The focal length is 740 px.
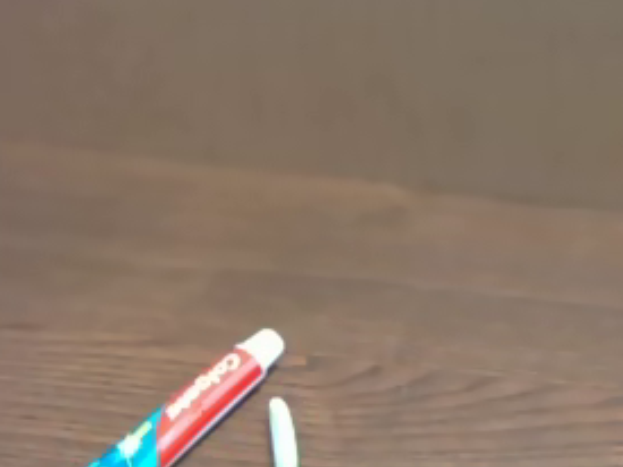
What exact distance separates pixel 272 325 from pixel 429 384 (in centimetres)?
10.1

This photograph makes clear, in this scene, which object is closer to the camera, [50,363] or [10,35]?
[50,363]

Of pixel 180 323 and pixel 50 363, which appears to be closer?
pixel 50 363

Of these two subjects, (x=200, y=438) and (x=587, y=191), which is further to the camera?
(x=587, y=191)

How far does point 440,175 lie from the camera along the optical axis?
2.003 ft

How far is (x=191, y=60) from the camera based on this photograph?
2.029ft

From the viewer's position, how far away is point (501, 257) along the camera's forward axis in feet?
1.68

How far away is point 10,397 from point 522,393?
0.25 meters

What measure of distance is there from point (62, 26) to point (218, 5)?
0.13m

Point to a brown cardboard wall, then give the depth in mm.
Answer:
(417,14), 557 mm

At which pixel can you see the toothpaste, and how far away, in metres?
[159, 440], 0.328 metres

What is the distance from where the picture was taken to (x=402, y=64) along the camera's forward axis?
22.71 inches

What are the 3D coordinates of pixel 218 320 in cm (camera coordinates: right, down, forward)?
(-5.1, 5.1, 44.2)

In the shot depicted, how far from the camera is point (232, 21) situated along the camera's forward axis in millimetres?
597

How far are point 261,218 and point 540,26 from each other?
0.825 feet

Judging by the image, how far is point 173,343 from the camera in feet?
1.38

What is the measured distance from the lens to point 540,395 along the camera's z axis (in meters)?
0.38

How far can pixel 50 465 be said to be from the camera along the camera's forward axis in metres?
0.34

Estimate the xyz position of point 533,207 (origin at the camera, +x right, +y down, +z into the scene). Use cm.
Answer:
(18.3, -2.2, 58.9)
